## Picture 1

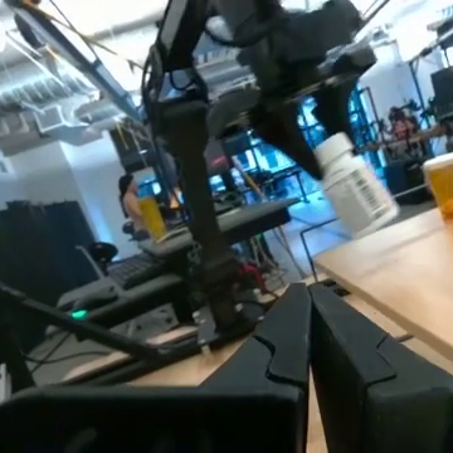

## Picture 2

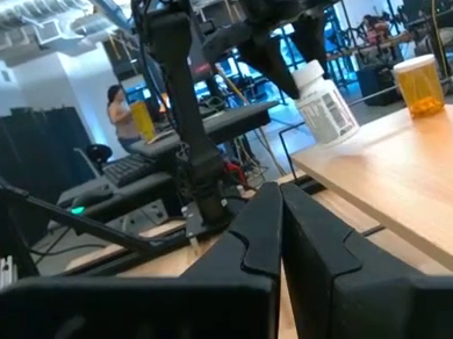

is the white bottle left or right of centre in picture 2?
right
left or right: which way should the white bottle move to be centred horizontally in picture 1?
left
